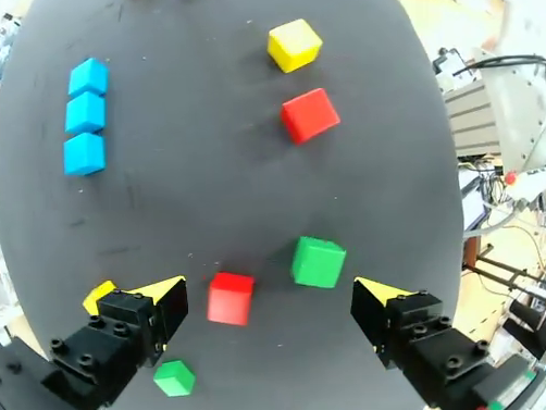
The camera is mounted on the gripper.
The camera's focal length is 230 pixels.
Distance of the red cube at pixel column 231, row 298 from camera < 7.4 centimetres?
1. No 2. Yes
1.
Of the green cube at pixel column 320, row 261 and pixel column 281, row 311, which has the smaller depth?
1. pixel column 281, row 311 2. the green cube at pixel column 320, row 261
2.
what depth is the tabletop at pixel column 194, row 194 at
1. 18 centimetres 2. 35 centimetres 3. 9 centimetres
1.
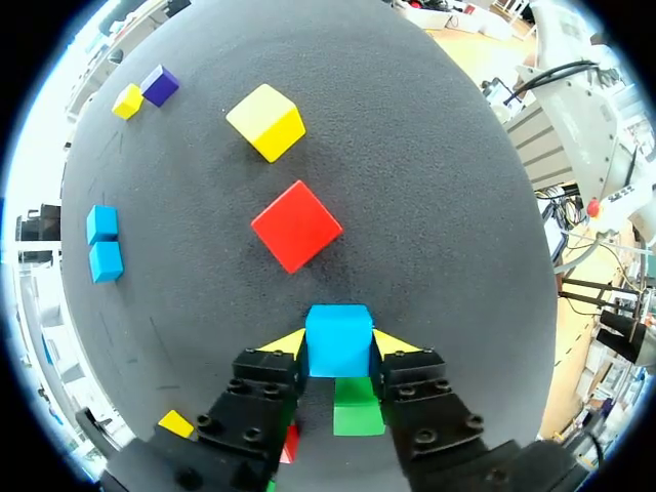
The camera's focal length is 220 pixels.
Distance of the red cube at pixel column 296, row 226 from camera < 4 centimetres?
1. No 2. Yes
1.
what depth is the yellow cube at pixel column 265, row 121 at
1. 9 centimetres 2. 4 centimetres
1.
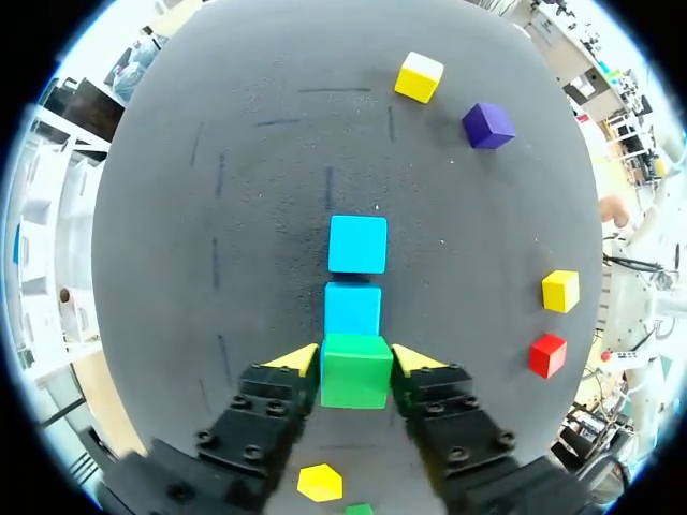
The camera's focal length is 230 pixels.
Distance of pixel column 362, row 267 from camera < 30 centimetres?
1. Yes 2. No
1.
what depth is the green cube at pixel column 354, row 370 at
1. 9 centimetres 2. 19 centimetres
1.
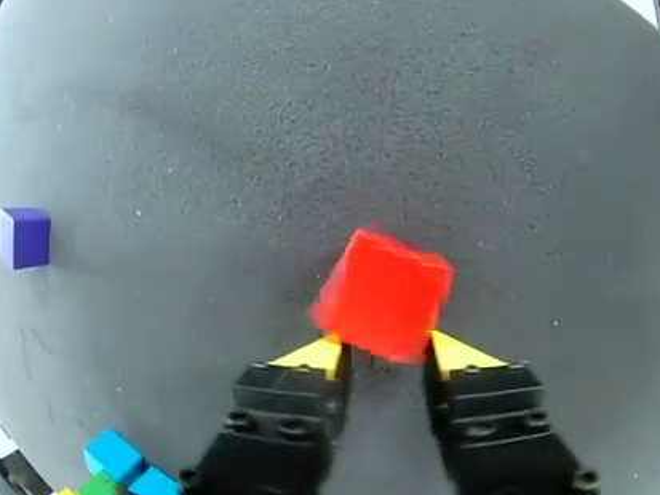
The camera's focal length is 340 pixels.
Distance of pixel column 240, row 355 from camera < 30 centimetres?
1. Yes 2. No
1.
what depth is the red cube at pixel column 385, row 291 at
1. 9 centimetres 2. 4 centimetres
1.
